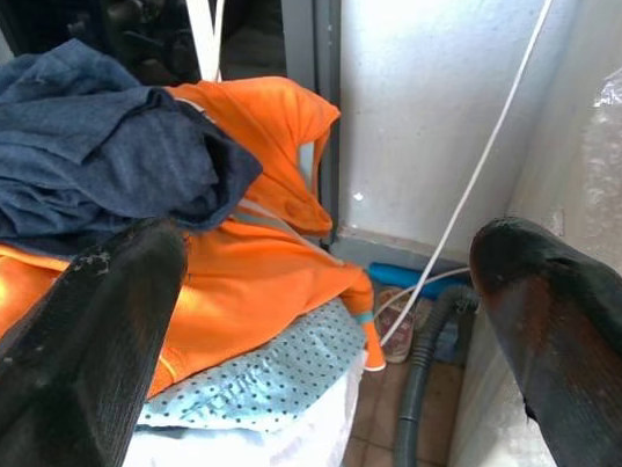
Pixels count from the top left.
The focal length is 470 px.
- Less than 10 cm between the lens and point (34, 80)? Yes or no?
- no
- farther from camera: point (491, 260) than point (268, 263)? Yes or no?
- no
- what depth is point (282, 248) at
Reply in plain English.
- 31.0 cm.
- Find which of point (451, 406) and point (337, 291) lies farther from the camera. Reply in plain English.
- It would be point (451, 406).
- Point (385, 396) — depth? Reply in plain English.
- Point (385, 396) sits about 90.0 cm away.
